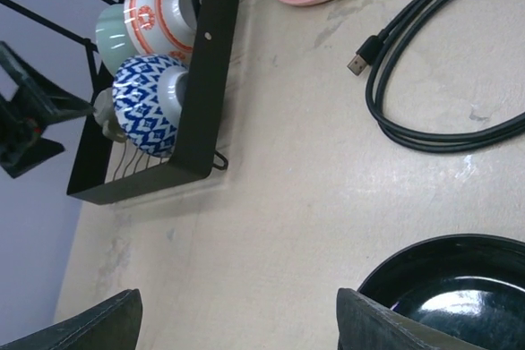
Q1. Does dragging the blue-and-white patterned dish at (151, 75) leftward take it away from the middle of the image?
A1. yes

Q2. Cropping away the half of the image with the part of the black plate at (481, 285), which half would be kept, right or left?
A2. left

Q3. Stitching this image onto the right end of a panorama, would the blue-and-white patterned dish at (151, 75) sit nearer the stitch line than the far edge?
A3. yes

